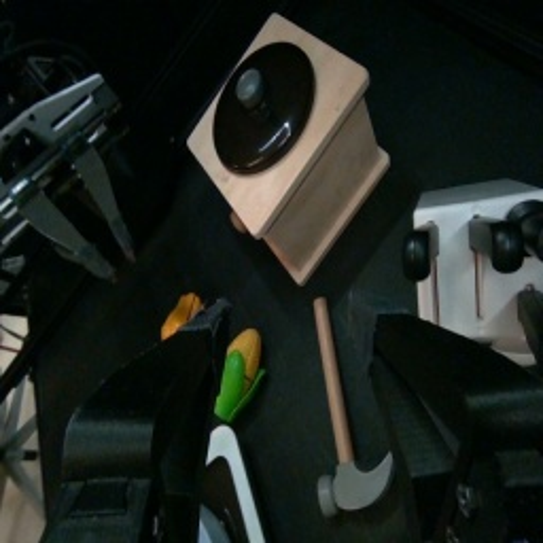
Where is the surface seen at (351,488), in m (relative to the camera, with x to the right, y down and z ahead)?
(0.068, 0.144, 0.290)

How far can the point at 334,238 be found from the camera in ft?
1.267

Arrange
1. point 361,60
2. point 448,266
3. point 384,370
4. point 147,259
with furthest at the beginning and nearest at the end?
1. point 147,259
2. point 361,60
3. point 448,266
4. point 384,370

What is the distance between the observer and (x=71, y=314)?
62.7 centimetres

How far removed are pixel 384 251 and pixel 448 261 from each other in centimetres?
16.0

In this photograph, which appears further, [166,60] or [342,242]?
[166,60]

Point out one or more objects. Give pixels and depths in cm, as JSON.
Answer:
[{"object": "box", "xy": [287, 138], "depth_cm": 30.8}]

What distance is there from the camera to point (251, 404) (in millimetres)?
388

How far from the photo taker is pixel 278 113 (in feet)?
1.041

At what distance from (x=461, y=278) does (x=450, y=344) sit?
133 millimetres

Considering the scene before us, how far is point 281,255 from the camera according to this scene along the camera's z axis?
0.368 meters

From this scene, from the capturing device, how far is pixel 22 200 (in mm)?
261

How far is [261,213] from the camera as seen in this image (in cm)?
31.0

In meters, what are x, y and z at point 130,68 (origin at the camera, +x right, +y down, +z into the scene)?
(-0.234, -0.246, 0.540)

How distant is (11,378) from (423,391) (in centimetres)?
80.6

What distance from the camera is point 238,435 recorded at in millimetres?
383

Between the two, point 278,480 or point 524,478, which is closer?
point 524,478

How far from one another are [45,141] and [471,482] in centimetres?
33.6
